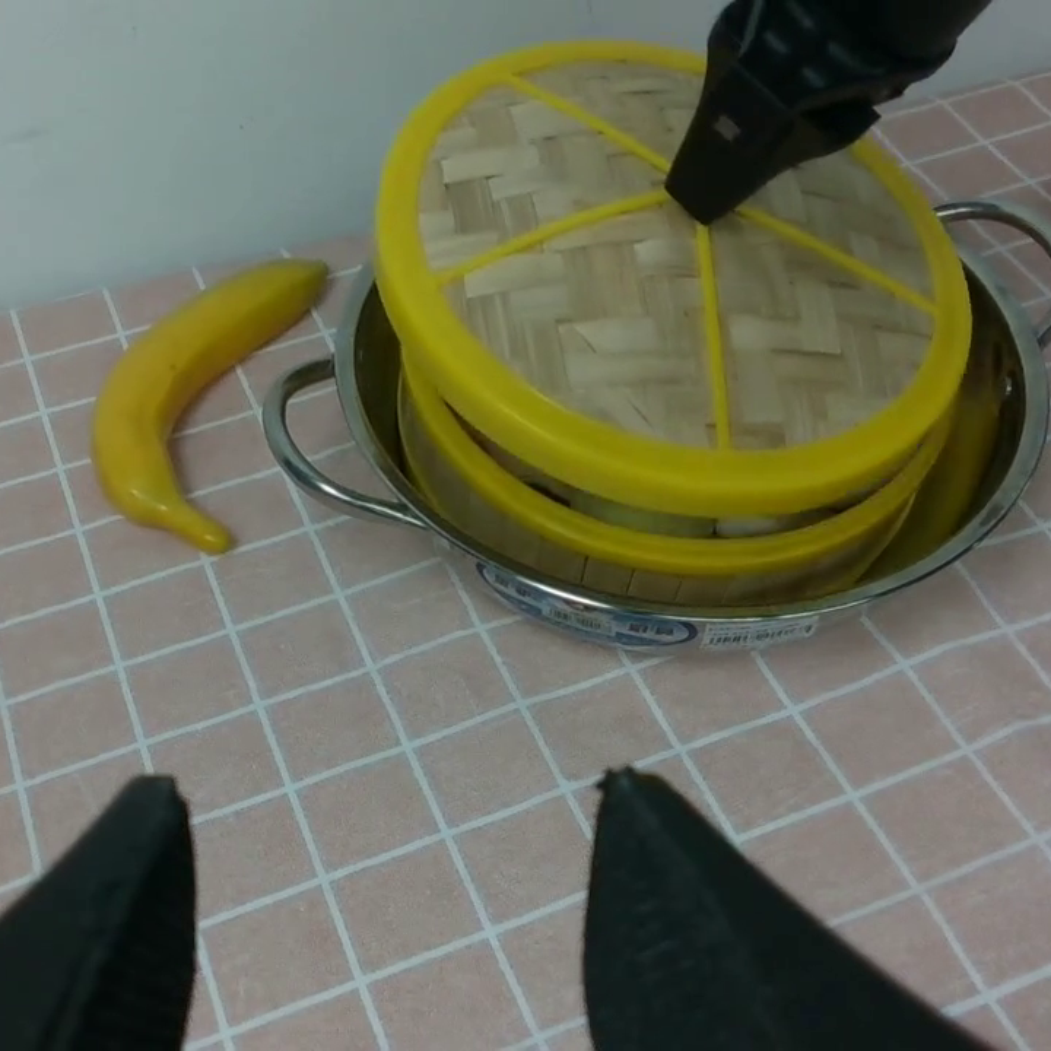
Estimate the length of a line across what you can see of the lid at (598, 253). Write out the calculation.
Real span ≈ 21.9 cm
Opposite edges: (389, 153), (940, 419)
Apparent span = sqrt((940 - 389)^2 + (419 - 153)^2) = 612 px
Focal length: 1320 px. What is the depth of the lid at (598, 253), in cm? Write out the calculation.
Distance = focal length * real span / apparent span = 1320 * 21.9 / 612 = 47.2 cm
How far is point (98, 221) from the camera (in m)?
0.66
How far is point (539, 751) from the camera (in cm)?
49.4
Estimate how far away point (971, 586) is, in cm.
53.0
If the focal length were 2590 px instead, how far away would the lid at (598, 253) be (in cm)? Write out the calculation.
Distance = focal length * real span / apparent span = 2590 * 21.9 / 612 = 92.7 cm
